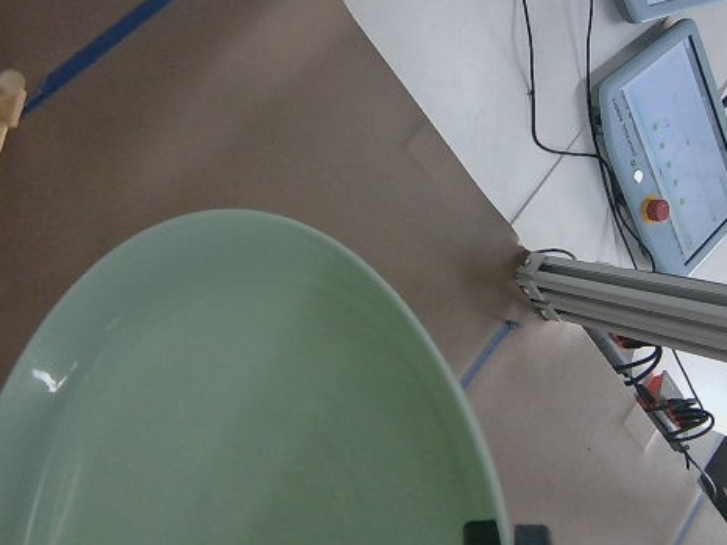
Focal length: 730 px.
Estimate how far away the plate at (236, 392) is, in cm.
21.6
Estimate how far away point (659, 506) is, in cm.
82.7
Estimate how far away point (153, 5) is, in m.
0.474
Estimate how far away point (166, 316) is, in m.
0.222
